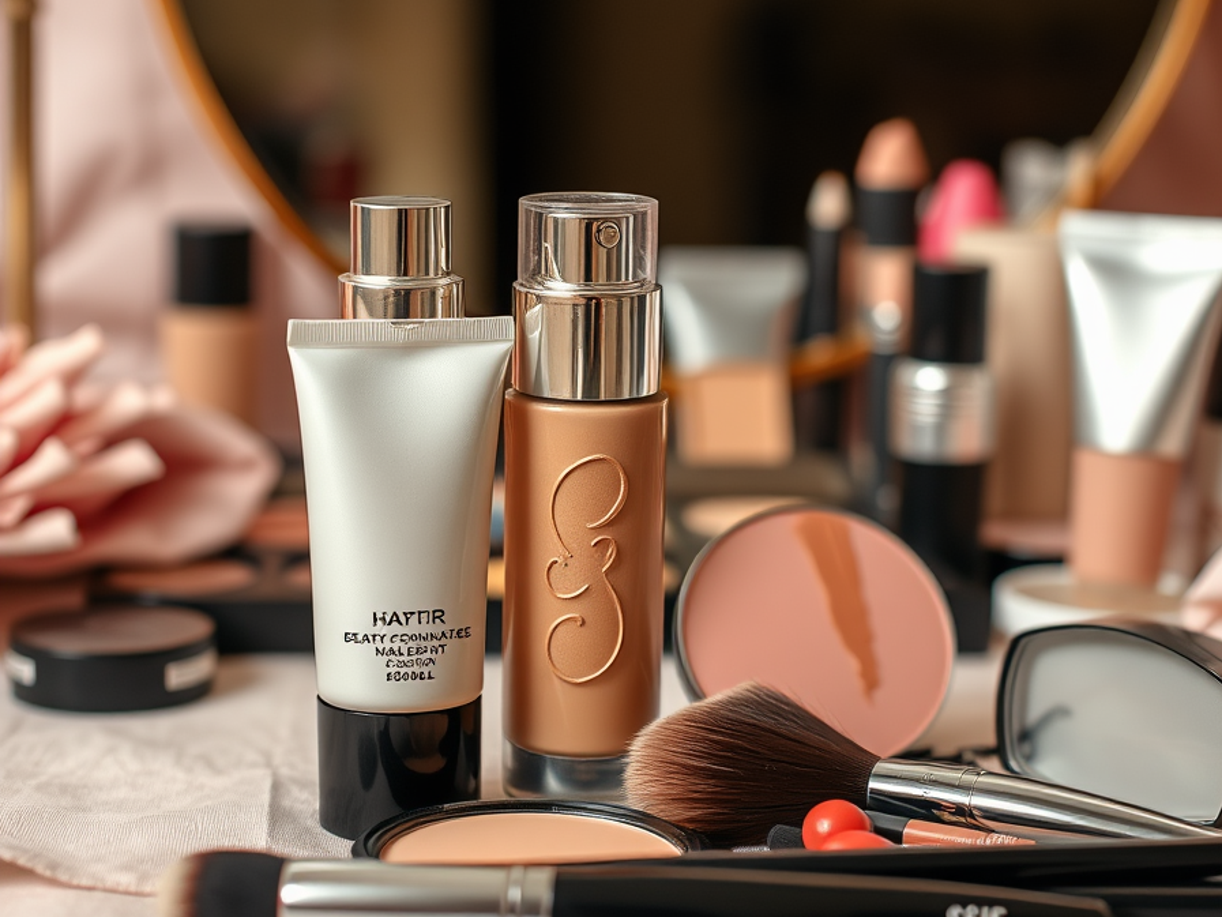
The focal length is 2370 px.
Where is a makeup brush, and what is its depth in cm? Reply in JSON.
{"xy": [627, 914], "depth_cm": 40.7}
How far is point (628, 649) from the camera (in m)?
0.477
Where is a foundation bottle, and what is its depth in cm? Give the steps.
Location: (583, 495)
Edges: (571, 796), (591, 198)
Size in the image = √((591 − 571)² + (796 − 198)²) = 598 px
Physical size ≈ 11.8 cm
Depth = focal length × physical size / size in the image = 2370 × 11.8 / 598 = 46.8 cm
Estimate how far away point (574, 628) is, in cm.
47.2
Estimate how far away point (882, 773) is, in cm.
46.1
